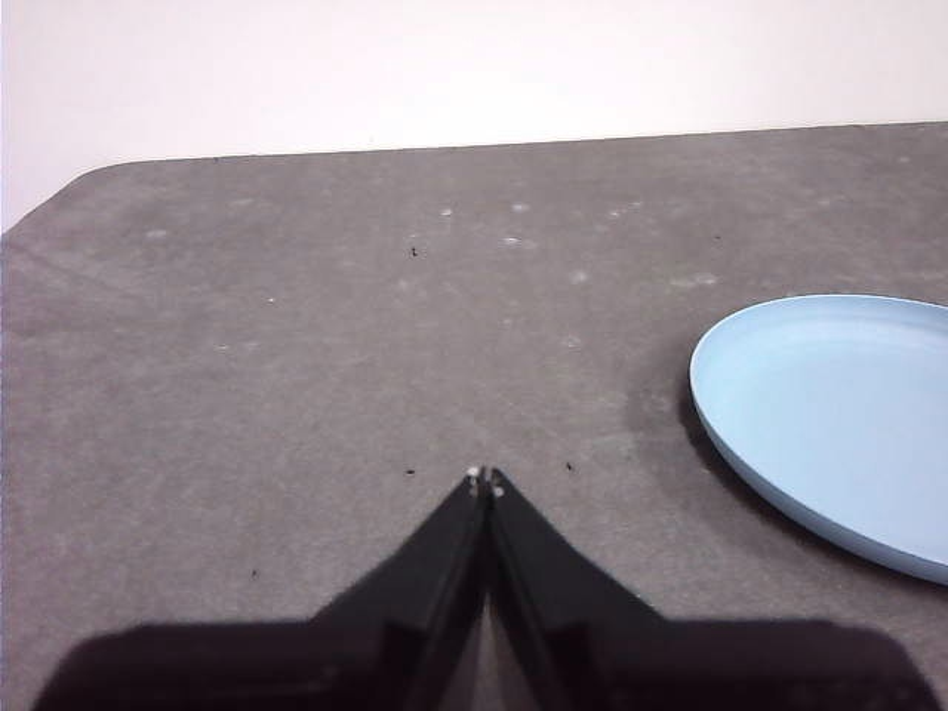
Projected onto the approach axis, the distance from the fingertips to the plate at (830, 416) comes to 18.3 cm.
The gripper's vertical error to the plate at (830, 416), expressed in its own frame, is 7.1 cm down.
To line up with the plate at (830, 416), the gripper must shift right.
